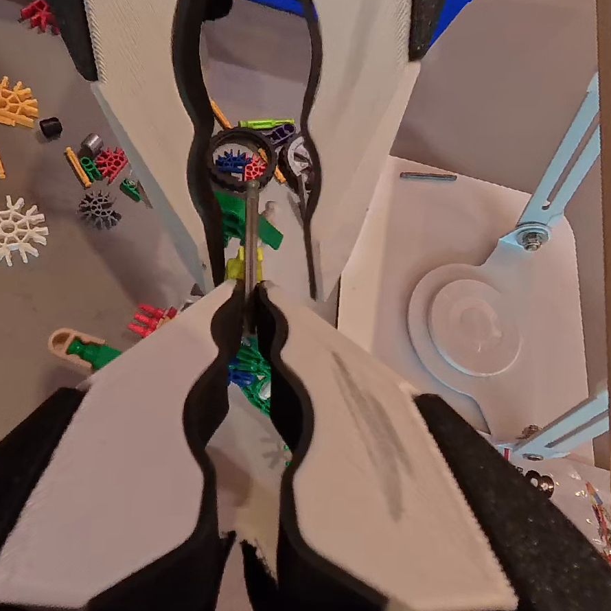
I want to know how far the thin grey metal rod near (x=250, y=230) is from the camera. I need it in cm.
Answer: About 14.5 cm.
I want to know how far the spot at (x=37, y=560) is from the camera. I need it in cm.
Answer: About 6.3 cm.
I want to know how far the spot at (x=384, y=445) is from the camera. I need it in cm.
Answer: About 8.5 cm.
I want to know how far the spot at (x=145, y=362) is from the camera. I need it in cm.
Answer: About 10.0 cm.
I want to know how far the spot at (x=406, y=476) is from the camera. I need it in cm.
Answer: About 8.0 cm.
I want to know how far the spot at (x=292, y=76) is from the camera. I need it in cm.
Answer: About 38.7 cm.
